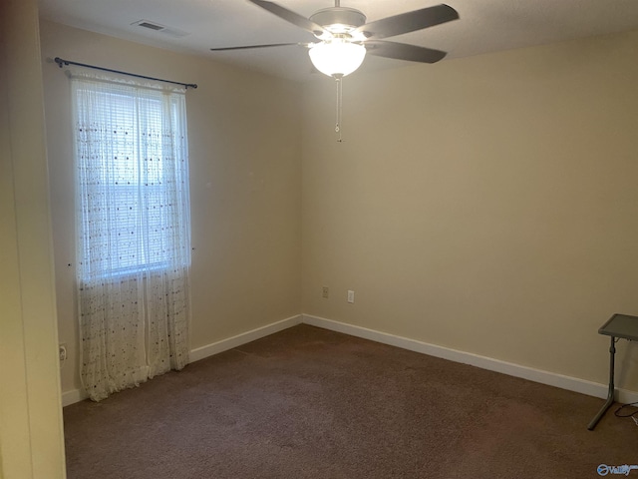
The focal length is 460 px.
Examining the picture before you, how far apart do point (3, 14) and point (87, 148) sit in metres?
2.51

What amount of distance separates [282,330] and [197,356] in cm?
102

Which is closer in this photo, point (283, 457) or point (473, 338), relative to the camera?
point (283, 457)

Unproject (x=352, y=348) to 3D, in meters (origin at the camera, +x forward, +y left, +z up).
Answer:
(4.12, -0.30, -0.97)

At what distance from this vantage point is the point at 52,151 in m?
2.86

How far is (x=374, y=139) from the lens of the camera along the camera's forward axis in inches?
162

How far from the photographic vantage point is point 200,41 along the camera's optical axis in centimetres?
323

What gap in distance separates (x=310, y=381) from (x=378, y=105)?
7.86 ft

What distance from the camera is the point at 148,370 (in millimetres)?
3432

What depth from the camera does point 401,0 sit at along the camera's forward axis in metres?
2.47

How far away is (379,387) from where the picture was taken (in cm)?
334

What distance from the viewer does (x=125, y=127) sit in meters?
3.15

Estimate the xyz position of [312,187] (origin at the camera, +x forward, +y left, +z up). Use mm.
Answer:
(4621, 65, 524)

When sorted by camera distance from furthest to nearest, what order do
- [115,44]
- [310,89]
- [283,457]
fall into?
[310,89]
[115,44]
[283,457]

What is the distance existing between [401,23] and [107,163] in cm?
212

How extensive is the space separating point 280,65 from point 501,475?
3313 millimetres

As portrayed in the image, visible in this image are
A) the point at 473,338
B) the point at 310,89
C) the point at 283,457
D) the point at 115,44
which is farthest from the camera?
the point at 310,89

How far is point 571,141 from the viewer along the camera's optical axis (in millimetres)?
3174

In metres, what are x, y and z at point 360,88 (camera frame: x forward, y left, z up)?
(4.15, -0.37, 1.36)

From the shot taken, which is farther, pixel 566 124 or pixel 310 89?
pixel 310 89

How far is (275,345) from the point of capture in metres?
4.20

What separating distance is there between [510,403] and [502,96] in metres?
2.19
